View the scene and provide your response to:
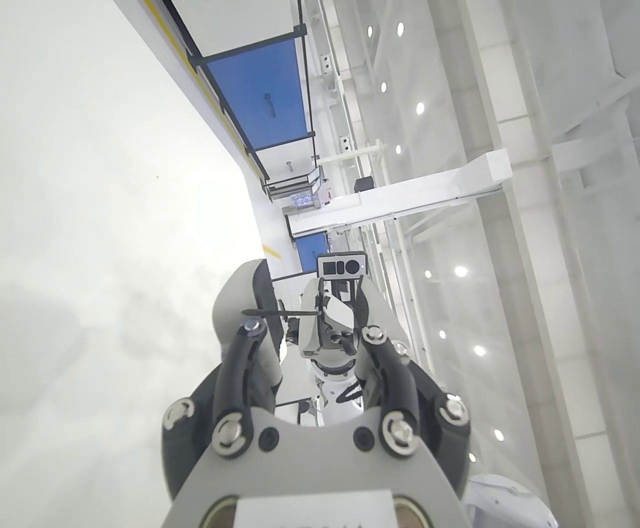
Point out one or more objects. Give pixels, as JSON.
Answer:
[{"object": "zip tie", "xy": [281, 312]}]

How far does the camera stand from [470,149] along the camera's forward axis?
10.565ft

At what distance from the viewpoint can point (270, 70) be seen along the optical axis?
5.754 ft

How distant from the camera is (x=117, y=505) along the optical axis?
6.17 inches

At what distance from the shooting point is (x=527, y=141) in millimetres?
2713

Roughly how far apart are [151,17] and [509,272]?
4.389 meters

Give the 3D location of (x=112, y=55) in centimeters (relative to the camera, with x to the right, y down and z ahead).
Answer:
(-21.8, -23.1, 24.3)

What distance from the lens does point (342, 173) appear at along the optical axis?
4252 mm

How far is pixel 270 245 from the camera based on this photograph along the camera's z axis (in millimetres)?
2540

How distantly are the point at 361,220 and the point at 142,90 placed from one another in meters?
3.179

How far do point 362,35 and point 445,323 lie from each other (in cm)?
557.5

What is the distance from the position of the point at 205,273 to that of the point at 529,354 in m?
4.351

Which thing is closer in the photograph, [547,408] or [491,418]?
[547,408]

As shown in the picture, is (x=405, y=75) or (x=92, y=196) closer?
(x=92, y=196)

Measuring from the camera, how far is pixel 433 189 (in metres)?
3.079

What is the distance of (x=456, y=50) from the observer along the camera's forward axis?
305.0 centimetres

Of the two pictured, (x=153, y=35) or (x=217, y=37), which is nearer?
(x=153, y=35)

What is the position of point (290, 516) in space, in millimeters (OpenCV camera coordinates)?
(-5, 51, 46)
